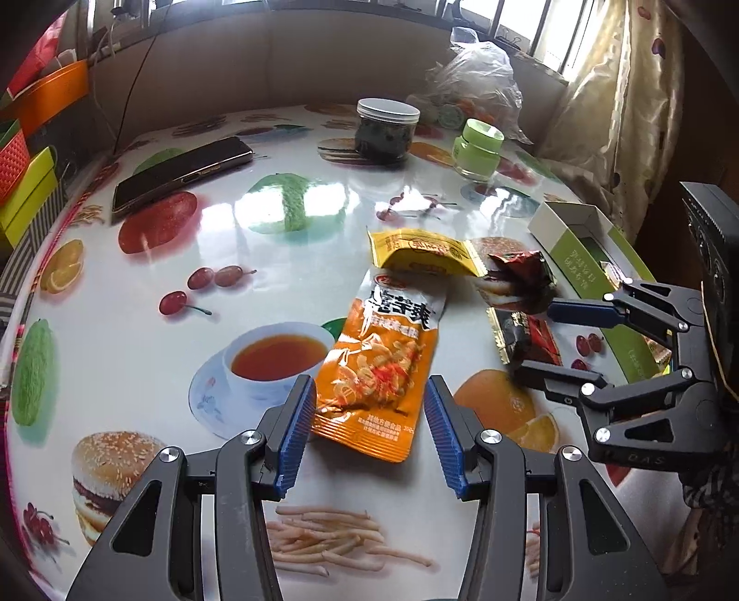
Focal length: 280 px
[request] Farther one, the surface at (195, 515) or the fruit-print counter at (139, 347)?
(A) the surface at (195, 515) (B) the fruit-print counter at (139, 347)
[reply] B
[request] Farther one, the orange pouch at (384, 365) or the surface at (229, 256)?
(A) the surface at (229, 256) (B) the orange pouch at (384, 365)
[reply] A
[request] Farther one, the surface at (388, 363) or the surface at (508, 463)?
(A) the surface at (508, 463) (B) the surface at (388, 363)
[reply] B
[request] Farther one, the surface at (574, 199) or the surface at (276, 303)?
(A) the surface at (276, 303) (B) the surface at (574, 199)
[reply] B
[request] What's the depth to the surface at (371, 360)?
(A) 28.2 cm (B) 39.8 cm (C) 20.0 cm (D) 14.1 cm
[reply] D
